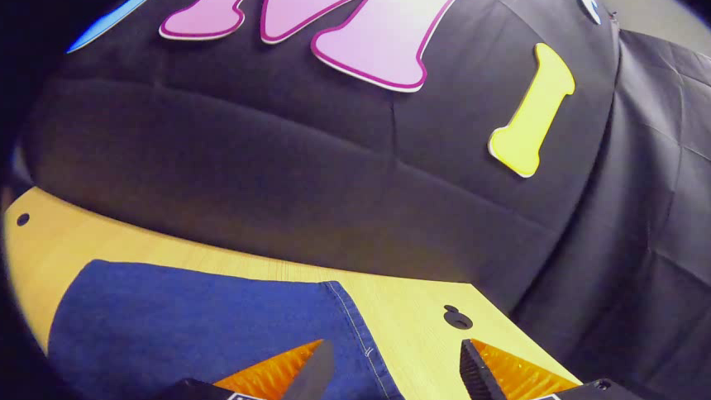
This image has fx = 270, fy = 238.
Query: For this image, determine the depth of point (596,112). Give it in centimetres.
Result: Somewhere near 40.9 cm.
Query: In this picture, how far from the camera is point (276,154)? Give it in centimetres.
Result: That's 31.6 cm.
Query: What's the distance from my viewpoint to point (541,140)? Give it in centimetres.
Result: 39.6 cm from the camera.
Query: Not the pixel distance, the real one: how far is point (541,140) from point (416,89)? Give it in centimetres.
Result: Around 28.2 cm, point to point.
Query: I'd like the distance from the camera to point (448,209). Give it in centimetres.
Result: I'd estimate 42.1 cm.
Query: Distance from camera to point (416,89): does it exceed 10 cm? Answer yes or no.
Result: Yes
